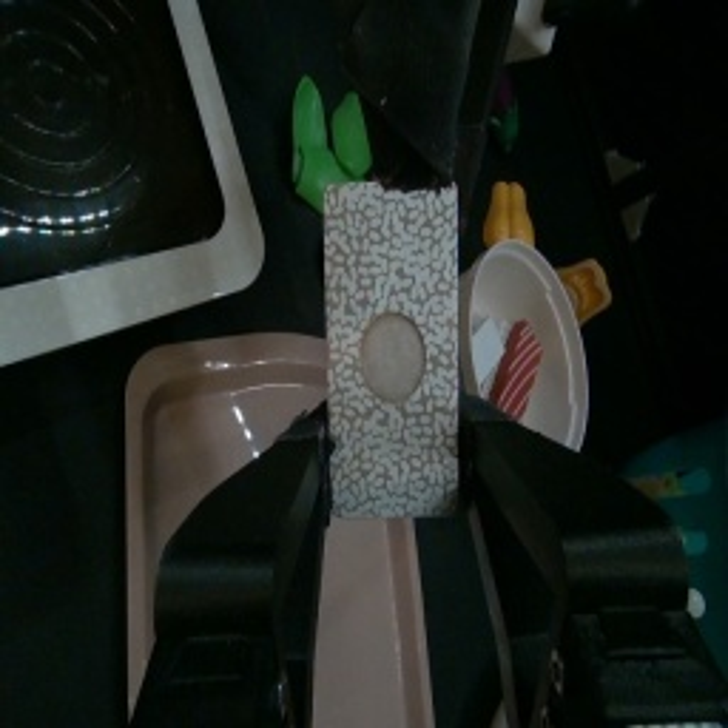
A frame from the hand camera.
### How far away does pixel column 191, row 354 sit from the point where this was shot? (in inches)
8.3

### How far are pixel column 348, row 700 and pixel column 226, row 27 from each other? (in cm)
30.0

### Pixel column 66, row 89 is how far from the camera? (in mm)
180

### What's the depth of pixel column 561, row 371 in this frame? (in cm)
32.9

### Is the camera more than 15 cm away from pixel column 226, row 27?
yes

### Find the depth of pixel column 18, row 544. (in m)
0.170

